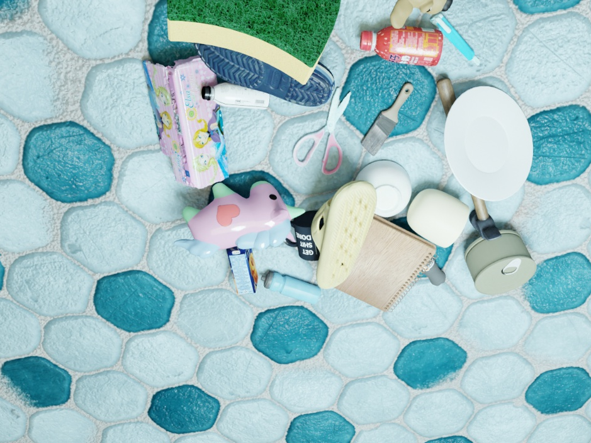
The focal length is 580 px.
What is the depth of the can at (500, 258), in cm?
118.1
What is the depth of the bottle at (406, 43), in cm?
99.0
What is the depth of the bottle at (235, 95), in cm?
101.0
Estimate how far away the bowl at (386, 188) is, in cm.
112.3
